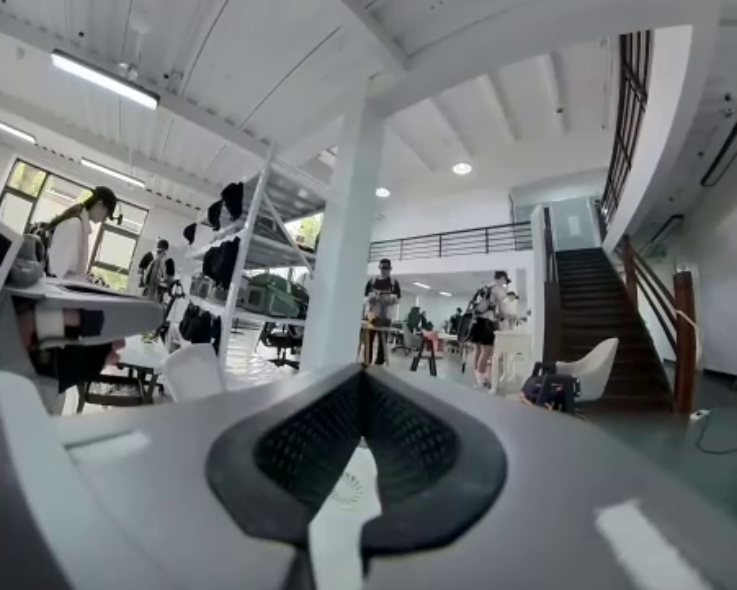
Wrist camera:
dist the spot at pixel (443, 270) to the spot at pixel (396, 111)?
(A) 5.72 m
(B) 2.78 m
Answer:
A
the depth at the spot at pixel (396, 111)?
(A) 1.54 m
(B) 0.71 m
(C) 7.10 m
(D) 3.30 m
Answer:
A
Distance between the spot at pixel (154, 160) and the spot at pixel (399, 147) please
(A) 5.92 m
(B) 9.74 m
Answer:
A
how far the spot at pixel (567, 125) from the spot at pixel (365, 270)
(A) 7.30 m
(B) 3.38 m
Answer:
A
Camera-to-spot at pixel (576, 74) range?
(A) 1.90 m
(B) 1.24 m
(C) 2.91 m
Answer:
C
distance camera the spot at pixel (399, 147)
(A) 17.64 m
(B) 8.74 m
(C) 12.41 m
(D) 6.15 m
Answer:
D
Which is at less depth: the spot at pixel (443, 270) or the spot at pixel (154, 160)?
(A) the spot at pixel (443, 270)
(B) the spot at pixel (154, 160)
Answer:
B
